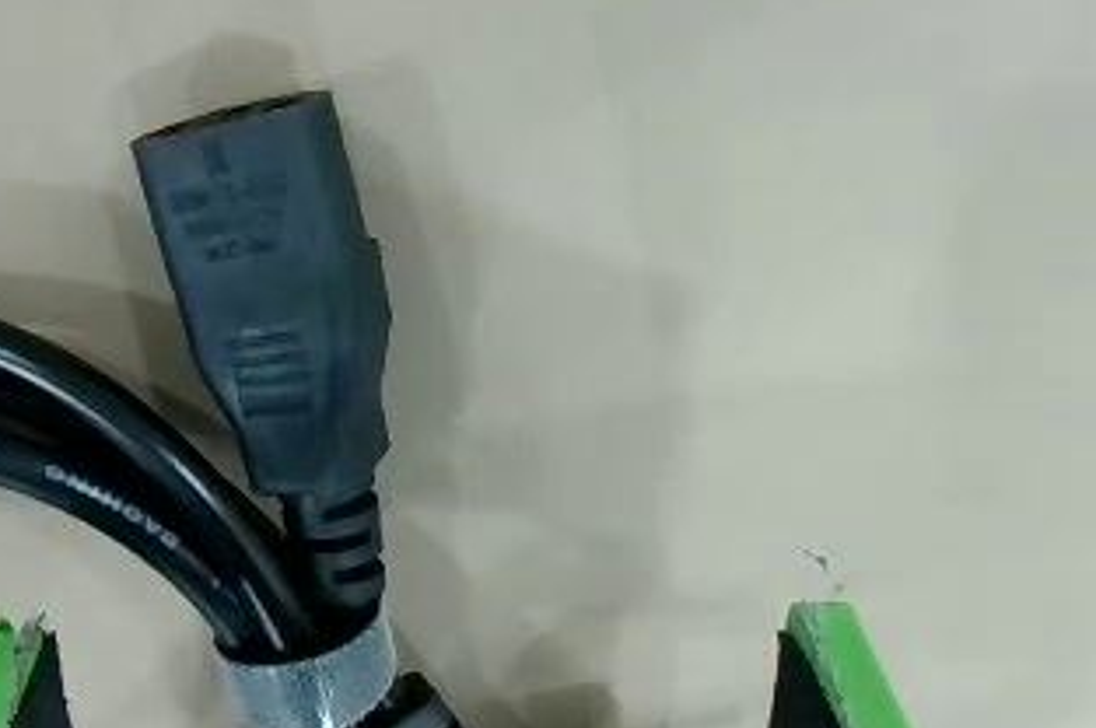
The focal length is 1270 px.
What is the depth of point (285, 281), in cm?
13.7
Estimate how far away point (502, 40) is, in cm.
14.7
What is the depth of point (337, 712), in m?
0.149
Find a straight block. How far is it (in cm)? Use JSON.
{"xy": [260, 306], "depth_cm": 13.7}
